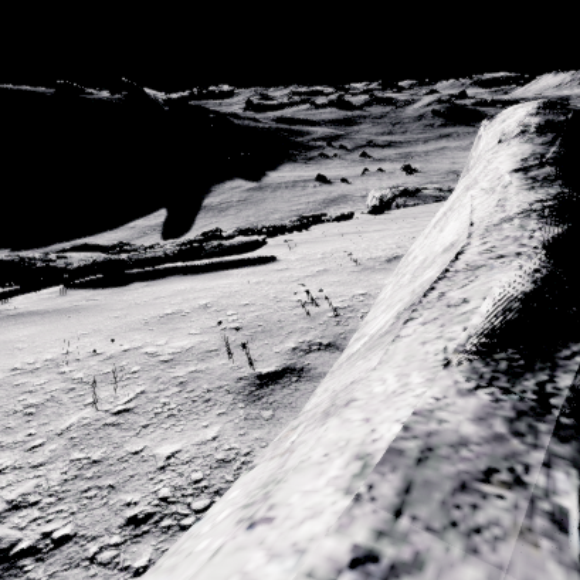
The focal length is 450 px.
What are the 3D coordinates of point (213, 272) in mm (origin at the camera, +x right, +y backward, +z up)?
(-806, -5121, 203)

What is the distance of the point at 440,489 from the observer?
1.11 m

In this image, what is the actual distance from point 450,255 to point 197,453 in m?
1.66

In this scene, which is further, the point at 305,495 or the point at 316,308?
the point at 316,308

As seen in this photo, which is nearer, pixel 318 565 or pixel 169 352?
pixel 318 565

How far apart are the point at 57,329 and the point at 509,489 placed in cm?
317

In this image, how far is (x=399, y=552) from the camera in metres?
0.97

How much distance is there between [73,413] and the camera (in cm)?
217

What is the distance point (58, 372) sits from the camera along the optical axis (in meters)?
2.64

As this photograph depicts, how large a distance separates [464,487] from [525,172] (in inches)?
106

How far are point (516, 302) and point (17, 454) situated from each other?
204 centimetres

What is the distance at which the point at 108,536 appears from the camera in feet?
4.68

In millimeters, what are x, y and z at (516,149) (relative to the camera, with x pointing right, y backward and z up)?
(1944, -3590, 1201)

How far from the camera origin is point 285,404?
2.04 m

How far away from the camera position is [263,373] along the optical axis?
2.34 m

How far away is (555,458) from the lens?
3.77 ft

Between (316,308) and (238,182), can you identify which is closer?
(316,308)

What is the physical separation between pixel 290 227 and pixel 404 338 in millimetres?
9473

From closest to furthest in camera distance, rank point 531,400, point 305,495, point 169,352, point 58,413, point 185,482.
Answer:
point 305,495 < point 531,400 < point 185,482 < point 58,413 < point 169,352

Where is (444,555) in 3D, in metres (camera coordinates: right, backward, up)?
(0.33, -0.95, -0.55)

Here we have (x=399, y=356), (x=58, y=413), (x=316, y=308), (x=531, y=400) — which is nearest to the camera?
(x=531, y=400)

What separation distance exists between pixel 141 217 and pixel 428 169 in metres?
46.2

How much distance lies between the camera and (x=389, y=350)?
1839 mm
